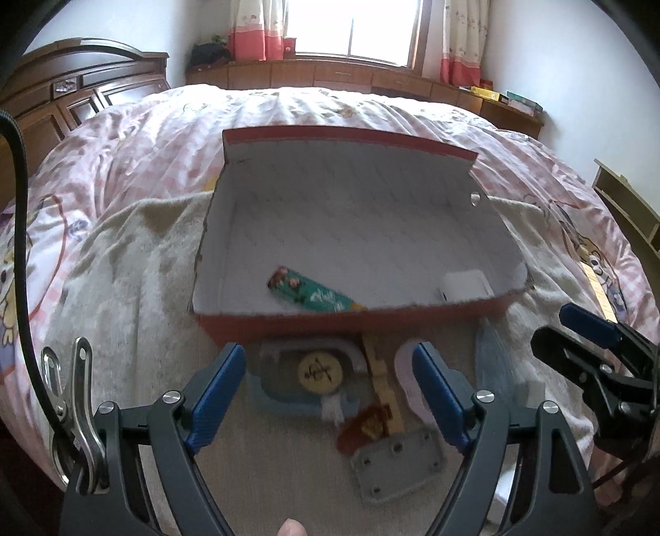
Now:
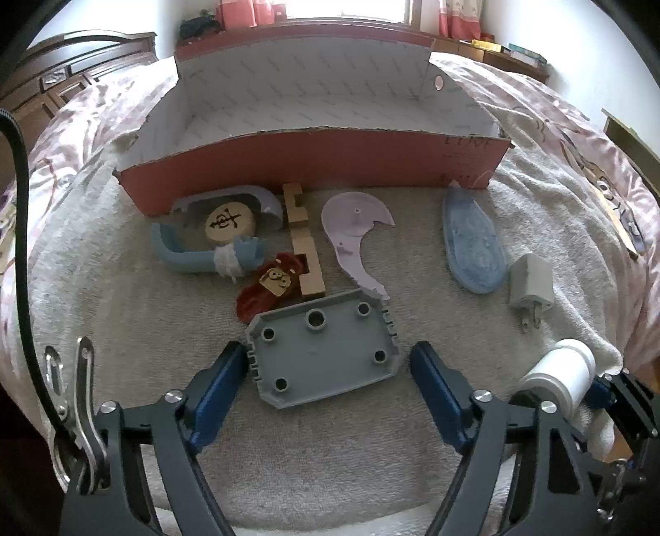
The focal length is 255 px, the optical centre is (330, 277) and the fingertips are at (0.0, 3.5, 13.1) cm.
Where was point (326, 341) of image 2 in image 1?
[403, 460]
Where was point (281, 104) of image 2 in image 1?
[332, 211]
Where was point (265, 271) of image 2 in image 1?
[363, 421]
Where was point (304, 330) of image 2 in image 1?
[389, 455]
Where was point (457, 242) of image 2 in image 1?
[484, 378]
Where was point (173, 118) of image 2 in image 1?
[223, 215]
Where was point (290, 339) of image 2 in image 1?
[380, 462]
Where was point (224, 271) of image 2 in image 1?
[329, 422]
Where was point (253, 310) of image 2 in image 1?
[351, 445]
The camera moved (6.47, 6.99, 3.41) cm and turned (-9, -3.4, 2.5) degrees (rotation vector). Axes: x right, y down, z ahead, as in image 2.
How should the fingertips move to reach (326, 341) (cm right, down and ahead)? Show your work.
Same point in image 1: (403, 460)
Lens distortion: too large to triangulate
Depth ≈ 11.4 cm
Right of the camera = (x - centre x) · depth / focal length = (326 - 330) · 11.4 / 255 = -0.2 cm
Down from the camera = (y - centre y) · depth / focal length = (341 - 277) · 11.4 / 255 = 2.9 cm
Offset = (right, down, depth) - fingertips = (-0.2, 2.9, 11.4) - (0.0, 3.5, 13.1) = (-0.2, -0.6, -1.7) cm
Between the fingers? yes
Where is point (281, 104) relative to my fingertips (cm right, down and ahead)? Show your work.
Same point in image 1: (332, 211)
Lens distortion: too large to triangulate
Depth ≈ 22.1 cm
Right of the camera ≈ -5.2 cm
Down from the camera ≈ -18.4 cm
Offset = (right, down, depth) - fingertips = (-5.2, -18.4, 22.1) - (0.0, 3.5, 13.1) = (-5.2, -21.9, 9.0) cm
Between the fingers? no
